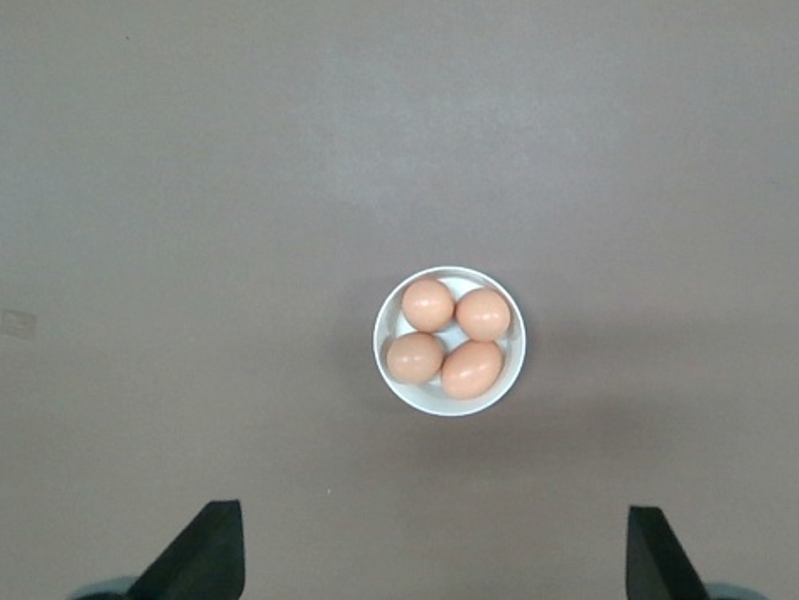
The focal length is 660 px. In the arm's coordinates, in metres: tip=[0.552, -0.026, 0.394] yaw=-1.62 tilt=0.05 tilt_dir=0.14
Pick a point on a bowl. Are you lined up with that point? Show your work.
Bowl: at (380, 335)
Spot straight below the gripper: (469, 327)
Offset right in the picture ≈ -0.073 m
Offset up in the picture ≈ -0.010 m
Picture right, in the arm's axes = (cos(yaw), sin(yaw)) = (cos(-1.62), sin(-1.62)) = (-0.049, -0.999)
Picture up, in the arm's axes = (-sin(yaw), cos(yaw)) = (0.999, -0.049)
Move = offset right * picture right + offset up * picture up = -0.073 * (-0.049, -0.999) + (-0.010) * (0.999, -0.049) = (-0.006, 0.073) m
Goal = tip + move = (0.552, -0.026) + (-0.006, 0.073) = (0.546, 0.047) m
Length of the move = sqrt((-0.006)^2 + 0.073^2) = 0.073 m
Lined up (within 0.02 m)? 0.073 >= 0.02, so no
